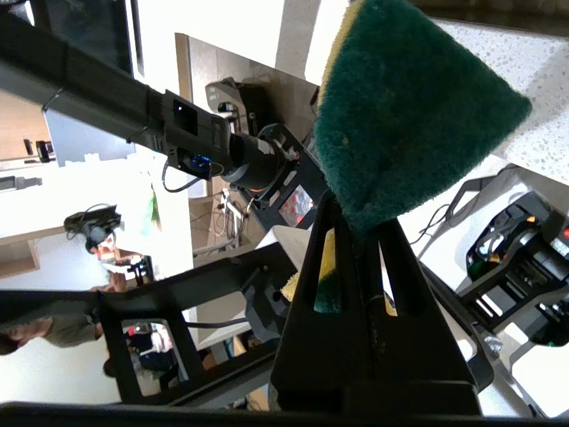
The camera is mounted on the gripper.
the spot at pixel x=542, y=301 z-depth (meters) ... 0.88
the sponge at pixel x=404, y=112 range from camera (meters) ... 0.10
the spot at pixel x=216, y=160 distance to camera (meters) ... 0.55
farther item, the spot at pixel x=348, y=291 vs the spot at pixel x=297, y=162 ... spot at pixel x=297, y=162
